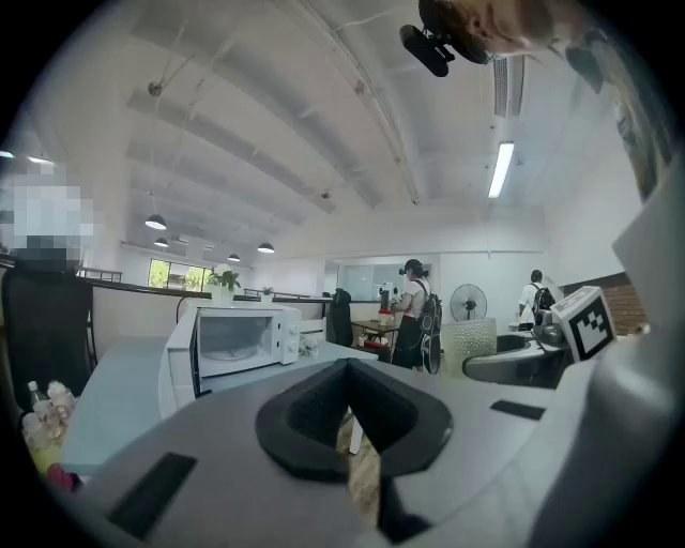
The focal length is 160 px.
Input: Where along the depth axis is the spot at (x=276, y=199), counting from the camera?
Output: 3.89 metres
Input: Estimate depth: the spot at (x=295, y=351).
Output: 0.67 metres
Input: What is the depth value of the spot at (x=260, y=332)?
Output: 0.65 metres
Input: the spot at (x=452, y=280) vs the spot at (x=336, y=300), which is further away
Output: The spot at (x=452, y=280)
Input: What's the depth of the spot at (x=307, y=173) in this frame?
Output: 3.15 metres
